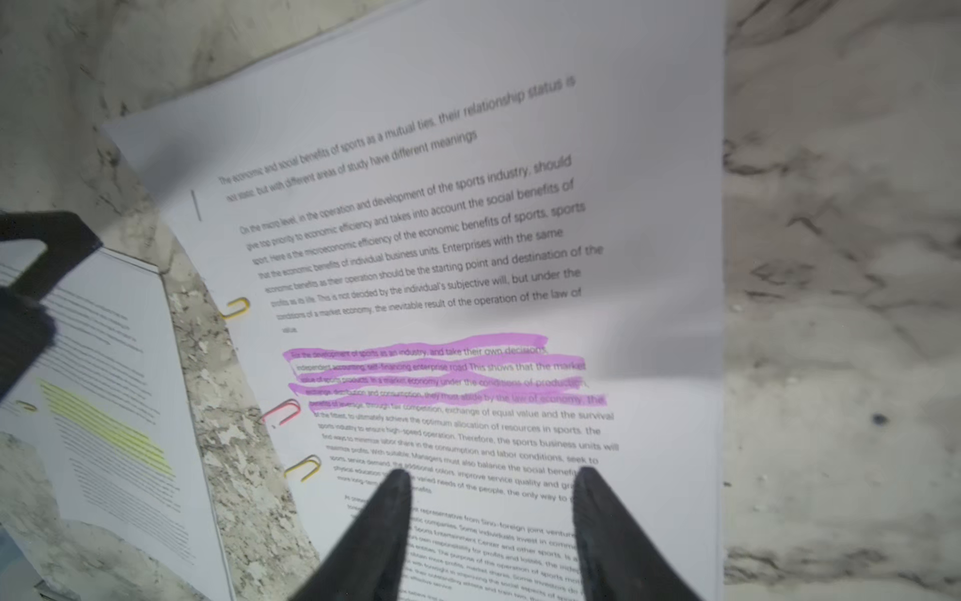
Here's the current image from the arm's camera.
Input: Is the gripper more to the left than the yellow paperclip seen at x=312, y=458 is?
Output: No.
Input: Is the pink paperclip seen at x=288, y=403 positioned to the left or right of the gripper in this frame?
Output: Left.
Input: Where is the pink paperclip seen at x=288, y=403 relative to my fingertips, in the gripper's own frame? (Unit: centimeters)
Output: Left by 10.3 centimetres, down by 3.6 centimetres and forward by 7.1 centimetres.
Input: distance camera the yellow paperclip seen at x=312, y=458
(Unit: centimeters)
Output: 18.4 centimetres.
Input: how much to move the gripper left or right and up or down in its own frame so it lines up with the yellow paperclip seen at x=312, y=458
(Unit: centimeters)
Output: Left by 9.5 centimetres and down by 6.7 centimetres.
